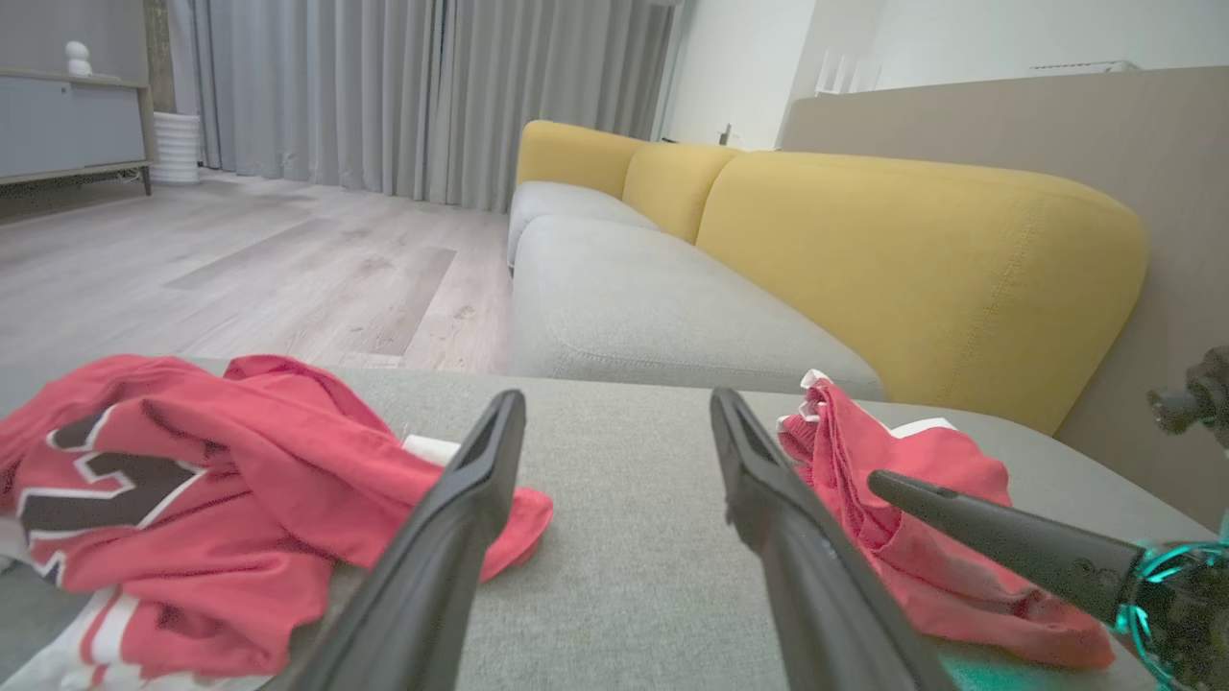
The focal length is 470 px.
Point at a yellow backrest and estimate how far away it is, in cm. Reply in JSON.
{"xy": [962, 267], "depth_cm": 68.9}
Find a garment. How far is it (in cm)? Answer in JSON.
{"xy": [971, 603], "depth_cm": 21.8}
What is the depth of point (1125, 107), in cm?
74.0
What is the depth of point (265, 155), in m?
2.975
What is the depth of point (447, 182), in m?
3.290
